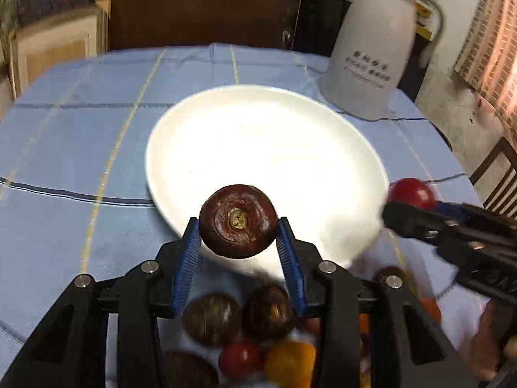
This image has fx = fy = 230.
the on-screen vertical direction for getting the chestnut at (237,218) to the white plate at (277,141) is up
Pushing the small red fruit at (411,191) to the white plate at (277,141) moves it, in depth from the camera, farther
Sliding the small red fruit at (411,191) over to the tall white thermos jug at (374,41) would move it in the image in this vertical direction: up.
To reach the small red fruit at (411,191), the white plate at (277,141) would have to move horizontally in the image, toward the right.
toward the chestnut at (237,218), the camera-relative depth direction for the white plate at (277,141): closer
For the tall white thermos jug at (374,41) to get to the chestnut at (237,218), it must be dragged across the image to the left.
